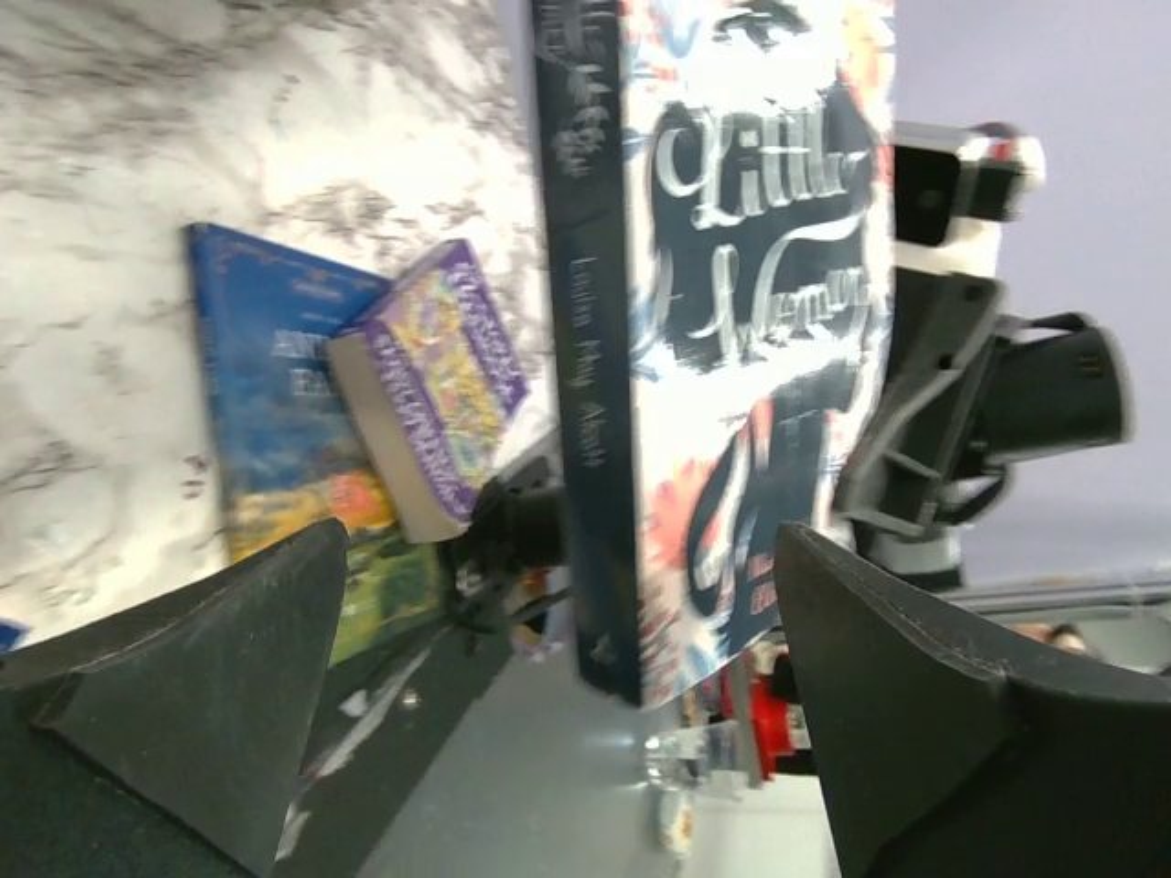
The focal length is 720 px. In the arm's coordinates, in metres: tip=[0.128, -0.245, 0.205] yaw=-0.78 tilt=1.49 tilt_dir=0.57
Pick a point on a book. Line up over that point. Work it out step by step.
Book: at (269, 300)
Going straight down, the gripper lands at: (559, 538)
Gap right in the image ≈ 0.072 m, ignoring height (the point only appears left of the landing spot because of the viewpoint)
Gap up in the image ≈ 0.166 m
Image right, in the arm's axes = (cos(yaw), sin(yaw)) = (cos(-0.78), sin(-0.78)) = (0.711, -0.703)
Image up, in the arm's axes = (-sin(yaw), cos(yaw)) = (0.703, 0.711)
Move = gap right * image right + gap up * image up = 0.072 * (0.711, -0.703) + 0.166 * (0.703, 0.711) = (0.168, 0.067) m
New position = tip + move = (0.128, -0.245) + (0.168, 0.067) = (0.296, -0.178) m
Distance to move = sqrt(0.168^2 + 0.067^2) = 0.181 m
Lined up before moving (within 0.02 m)? 0.181 >= 0.02, so no
